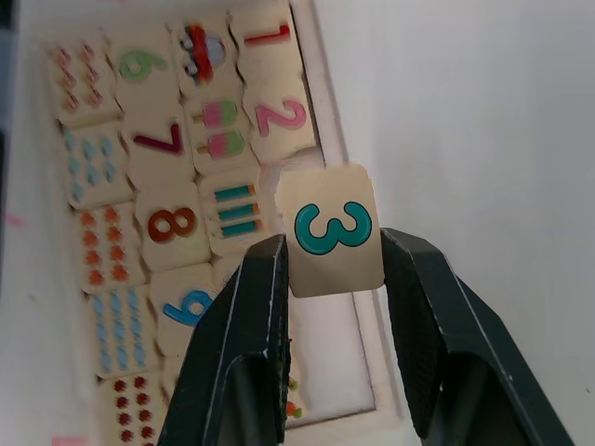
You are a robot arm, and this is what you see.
- the ice-lolly picture tile @ 170,217 physical width (mm): 26
